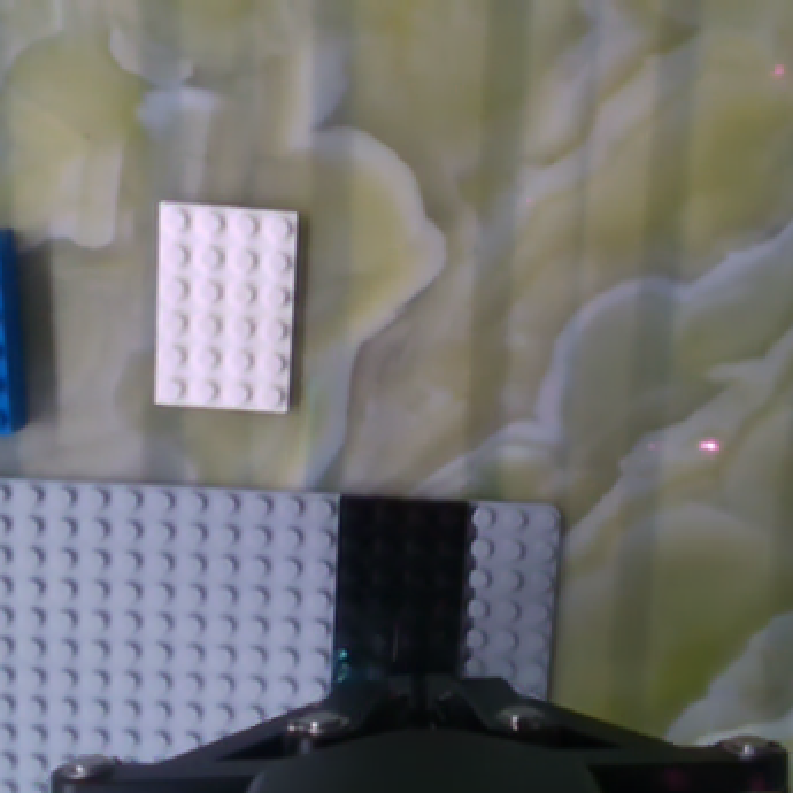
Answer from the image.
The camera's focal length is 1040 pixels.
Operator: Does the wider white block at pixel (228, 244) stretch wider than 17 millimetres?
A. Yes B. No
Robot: A.
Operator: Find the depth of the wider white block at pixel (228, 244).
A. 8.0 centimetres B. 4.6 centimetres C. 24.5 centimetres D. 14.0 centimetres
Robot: C.
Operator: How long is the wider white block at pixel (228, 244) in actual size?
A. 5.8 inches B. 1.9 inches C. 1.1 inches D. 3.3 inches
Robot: B.
